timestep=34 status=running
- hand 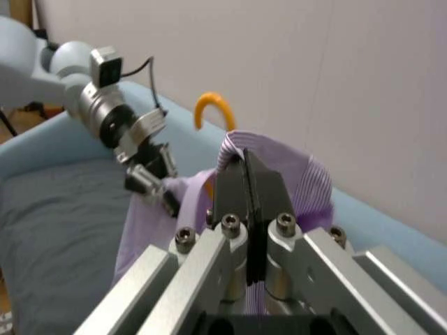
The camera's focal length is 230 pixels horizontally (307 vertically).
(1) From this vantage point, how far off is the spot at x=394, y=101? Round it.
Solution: 53cm
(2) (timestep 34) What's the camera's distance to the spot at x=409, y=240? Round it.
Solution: 54cm
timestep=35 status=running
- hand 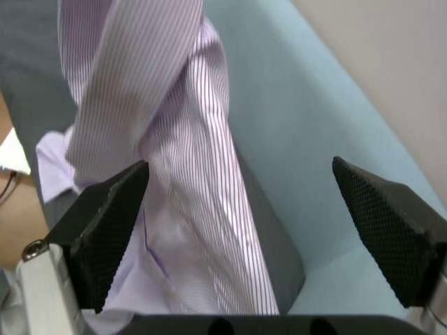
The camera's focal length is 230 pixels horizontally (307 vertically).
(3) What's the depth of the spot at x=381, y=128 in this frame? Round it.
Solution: 58cm
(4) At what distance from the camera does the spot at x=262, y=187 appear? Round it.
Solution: 85cm
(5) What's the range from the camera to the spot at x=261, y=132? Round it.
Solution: 79cm
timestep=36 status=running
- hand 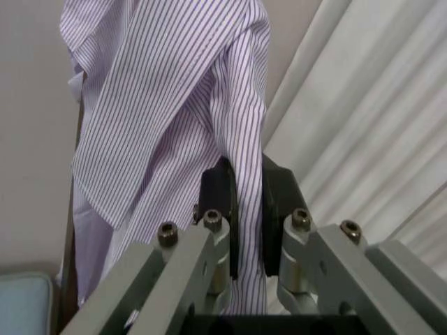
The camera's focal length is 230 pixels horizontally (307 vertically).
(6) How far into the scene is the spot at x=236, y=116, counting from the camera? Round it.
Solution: 11cm
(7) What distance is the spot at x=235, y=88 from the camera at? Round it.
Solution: 12cm
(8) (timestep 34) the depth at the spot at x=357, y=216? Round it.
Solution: 60cm
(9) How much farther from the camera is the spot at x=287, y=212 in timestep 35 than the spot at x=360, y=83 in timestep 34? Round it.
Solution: 22cm
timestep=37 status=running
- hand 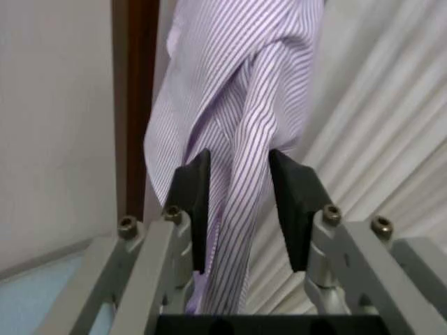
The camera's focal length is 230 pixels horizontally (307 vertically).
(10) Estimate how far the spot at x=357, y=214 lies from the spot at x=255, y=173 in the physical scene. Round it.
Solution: 42cm
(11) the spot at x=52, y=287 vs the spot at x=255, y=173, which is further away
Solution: The spot at x=52, y=287
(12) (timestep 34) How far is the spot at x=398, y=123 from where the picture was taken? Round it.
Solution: 53cm
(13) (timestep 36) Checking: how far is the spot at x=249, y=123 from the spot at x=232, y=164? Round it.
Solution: 2cm
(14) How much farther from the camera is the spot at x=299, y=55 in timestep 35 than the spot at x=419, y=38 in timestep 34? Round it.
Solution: 16cm
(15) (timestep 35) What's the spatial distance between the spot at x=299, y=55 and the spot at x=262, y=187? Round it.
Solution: 36cm
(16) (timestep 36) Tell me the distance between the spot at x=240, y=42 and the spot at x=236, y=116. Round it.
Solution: 3cm
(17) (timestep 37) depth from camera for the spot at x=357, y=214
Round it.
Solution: 45cm
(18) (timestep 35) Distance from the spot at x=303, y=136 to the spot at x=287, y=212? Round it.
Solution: 21cm
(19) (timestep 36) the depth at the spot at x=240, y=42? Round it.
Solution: 12cm
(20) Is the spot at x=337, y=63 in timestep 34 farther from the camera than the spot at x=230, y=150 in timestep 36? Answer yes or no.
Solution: Yes
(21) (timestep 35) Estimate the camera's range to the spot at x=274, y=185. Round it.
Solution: 80cm
